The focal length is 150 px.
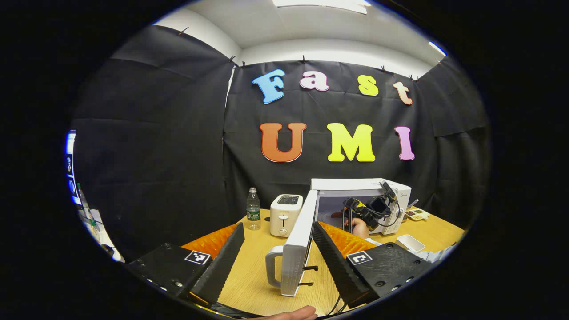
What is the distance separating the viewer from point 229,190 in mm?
888

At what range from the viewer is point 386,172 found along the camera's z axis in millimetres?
768

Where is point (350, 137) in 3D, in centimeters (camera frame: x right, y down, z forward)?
(45.0, -18.3, 84.6)

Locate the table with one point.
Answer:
(249, 275)

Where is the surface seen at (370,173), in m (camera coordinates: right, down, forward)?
(0.578, 0.088, 0.798)

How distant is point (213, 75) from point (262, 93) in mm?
405

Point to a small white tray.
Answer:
[410, 242]

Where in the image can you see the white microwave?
(361, 185)

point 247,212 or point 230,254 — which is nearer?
point 230,254

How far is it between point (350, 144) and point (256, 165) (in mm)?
632

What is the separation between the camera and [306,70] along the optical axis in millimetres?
915

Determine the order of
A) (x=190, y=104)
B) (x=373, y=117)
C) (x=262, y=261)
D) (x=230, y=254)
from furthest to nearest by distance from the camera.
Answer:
1. (x=373, y=117)
2. (x=190, y=104)
3. (x=262, y=261)
4. (x=230, y=254)

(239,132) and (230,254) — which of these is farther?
(239,132)

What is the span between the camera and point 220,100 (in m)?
0.827

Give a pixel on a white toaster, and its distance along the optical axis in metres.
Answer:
(286,214), 0.473 metres

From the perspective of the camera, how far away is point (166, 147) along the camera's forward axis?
0.537 meters

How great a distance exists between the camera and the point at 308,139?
0.889 meters

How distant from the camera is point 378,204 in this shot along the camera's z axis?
315mm

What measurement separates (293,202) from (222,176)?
0.538 metres

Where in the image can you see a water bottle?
(253, 214)

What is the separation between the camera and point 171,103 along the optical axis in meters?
0.527

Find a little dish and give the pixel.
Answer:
(418, 214)

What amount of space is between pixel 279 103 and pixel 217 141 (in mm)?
515
